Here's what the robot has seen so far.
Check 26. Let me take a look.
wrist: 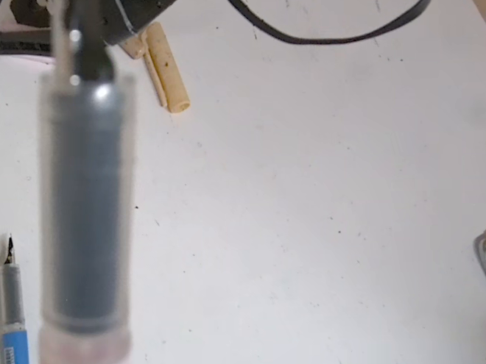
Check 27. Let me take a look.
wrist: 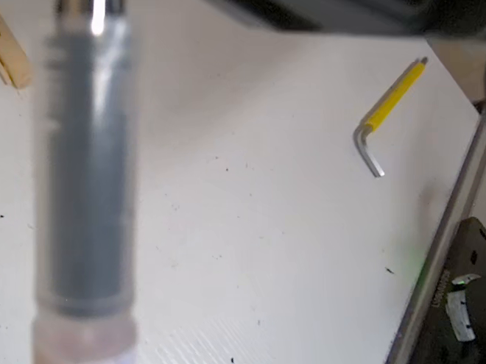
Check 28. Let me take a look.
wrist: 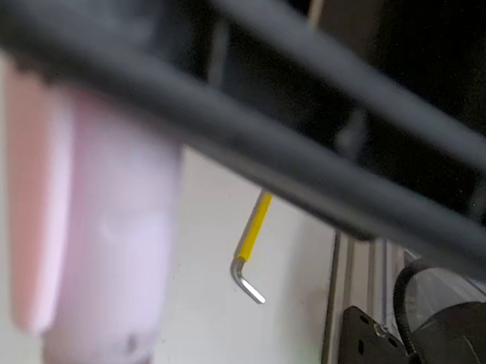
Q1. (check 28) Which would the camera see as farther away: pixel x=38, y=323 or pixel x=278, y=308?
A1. pixel x=278, y=308

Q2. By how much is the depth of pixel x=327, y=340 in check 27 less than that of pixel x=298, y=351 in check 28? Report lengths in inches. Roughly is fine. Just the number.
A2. 5

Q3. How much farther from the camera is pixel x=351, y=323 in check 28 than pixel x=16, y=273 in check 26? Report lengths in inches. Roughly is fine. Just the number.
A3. 12

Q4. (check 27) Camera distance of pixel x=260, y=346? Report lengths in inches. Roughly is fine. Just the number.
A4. 12

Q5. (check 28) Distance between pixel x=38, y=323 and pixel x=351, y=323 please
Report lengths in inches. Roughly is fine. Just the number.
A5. 20

